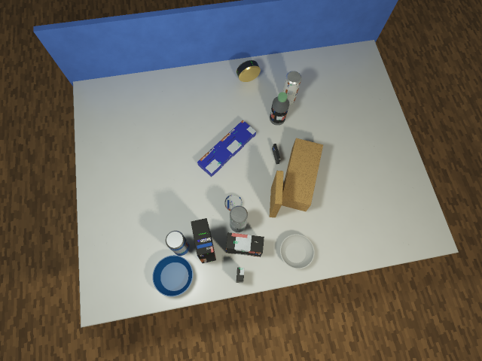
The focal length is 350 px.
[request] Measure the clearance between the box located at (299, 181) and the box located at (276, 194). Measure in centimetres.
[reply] 0.8 cm.
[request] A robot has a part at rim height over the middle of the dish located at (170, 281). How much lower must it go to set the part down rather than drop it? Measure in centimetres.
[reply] 3.4 cm.
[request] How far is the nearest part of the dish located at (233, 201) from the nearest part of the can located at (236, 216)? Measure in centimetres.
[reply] 1.6 cm.
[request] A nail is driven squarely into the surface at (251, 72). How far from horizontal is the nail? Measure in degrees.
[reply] 1°.
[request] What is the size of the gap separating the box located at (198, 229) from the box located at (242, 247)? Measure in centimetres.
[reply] 3.4 cm.
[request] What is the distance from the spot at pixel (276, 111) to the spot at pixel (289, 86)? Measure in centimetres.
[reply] 9.7 cm.
